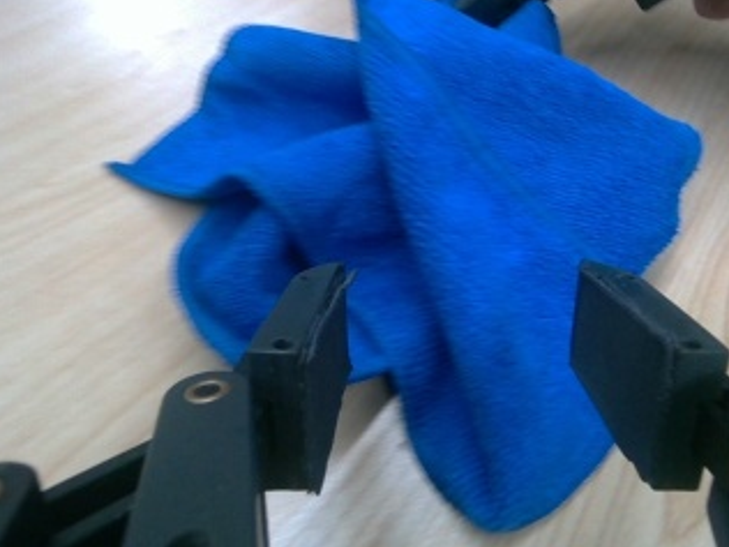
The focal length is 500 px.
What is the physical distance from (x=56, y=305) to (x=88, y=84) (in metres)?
0.122

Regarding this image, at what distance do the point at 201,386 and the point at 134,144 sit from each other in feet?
0.568

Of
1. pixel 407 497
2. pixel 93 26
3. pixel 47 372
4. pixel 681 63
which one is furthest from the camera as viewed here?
pixel 93 26

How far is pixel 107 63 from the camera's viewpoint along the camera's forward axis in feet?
0.810

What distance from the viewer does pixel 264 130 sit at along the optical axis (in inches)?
7.79

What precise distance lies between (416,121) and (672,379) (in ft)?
0.307

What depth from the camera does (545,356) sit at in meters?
0.126

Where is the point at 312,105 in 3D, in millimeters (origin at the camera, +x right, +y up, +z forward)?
(-19, 63, 190)

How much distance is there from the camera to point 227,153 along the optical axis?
19.6cm

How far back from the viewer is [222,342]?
140 millimetres

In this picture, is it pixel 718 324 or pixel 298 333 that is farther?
pixel 718 324

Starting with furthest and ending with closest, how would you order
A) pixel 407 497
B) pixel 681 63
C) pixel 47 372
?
1. pixel 681 63
2. pixel 47 372
3. pixel 407 497

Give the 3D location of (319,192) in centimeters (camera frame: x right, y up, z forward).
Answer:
(-1.3, 2.3, 14.5)

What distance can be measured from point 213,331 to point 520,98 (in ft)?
0.376

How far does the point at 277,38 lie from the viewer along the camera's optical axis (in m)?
0.191

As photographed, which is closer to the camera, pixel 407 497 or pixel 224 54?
pixel 407 497

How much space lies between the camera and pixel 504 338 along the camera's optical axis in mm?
127

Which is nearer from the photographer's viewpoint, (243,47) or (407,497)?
(407,497)

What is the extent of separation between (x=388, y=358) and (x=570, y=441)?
0.052 metres

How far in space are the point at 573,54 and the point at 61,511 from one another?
0.836ft

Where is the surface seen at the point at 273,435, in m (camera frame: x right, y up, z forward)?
(-0.012, -0.022, 0.071)

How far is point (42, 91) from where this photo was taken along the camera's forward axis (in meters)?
0.236

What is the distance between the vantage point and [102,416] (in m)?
0.146
